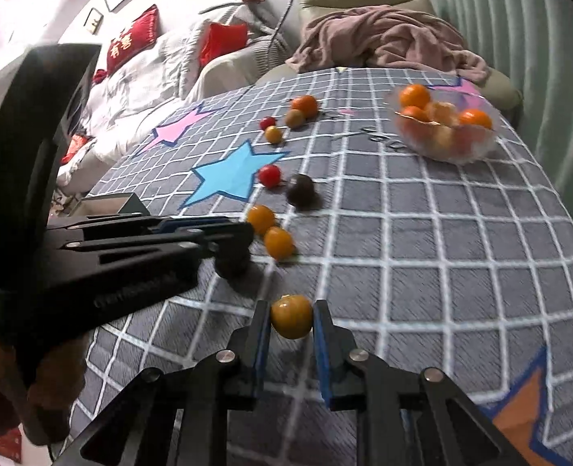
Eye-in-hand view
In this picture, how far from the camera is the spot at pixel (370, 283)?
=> 14 centimetres
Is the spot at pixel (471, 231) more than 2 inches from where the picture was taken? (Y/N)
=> Y
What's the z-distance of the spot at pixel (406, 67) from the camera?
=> 60 centimetres
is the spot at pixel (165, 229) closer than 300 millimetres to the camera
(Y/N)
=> Y
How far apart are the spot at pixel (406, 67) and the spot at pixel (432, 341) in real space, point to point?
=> 82 centimetres
